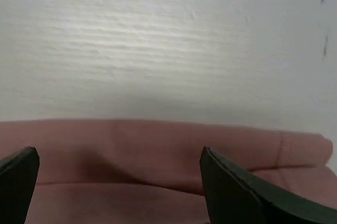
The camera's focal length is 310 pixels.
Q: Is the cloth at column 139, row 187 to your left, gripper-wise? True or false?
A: False.
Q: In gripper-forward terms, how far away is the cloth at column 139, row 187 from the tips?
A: 1.0cm.
